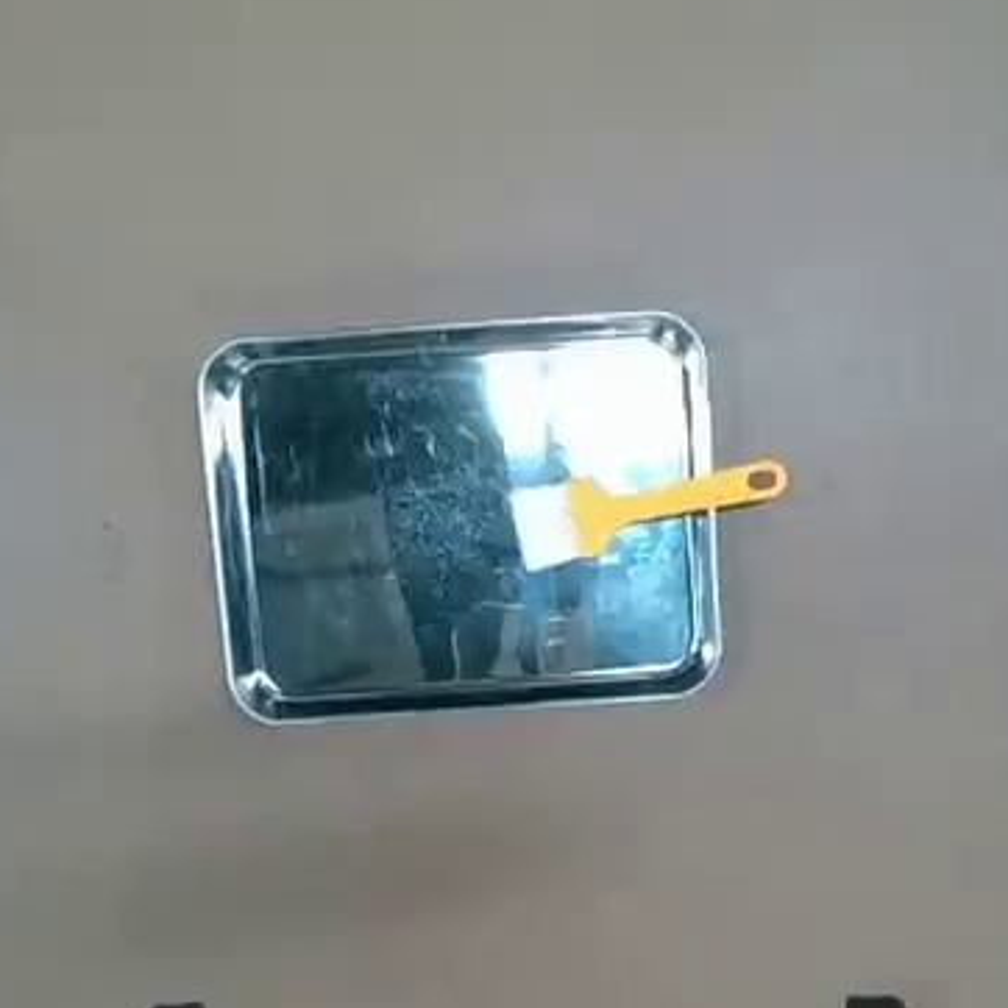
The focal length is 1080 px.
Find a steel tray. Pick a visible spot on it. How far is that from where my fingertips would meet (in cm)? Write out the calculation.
Where the fingertips would meet: at (537, 1006), depth: about 15.6 cm
Steel tray: at (460, 516), depth: about 58.6 cm
Ahead = object depth - fingertip depth = 58.6 - 15.6 = 43.0 cm
Right of the fingertips: about -6.5 cm
Down from the fingertips: about -11.5 cm
Straight-line distance = sqrt(ahead^2 + right^2 + down^2) = sqrt(43.0^2 + (-6.5)^2 + (-11.5)^2) = 45.0 cm
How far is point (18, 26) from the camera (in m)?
0.56
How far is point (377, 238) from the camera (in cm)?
57.1
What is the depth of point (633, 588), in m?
0.59
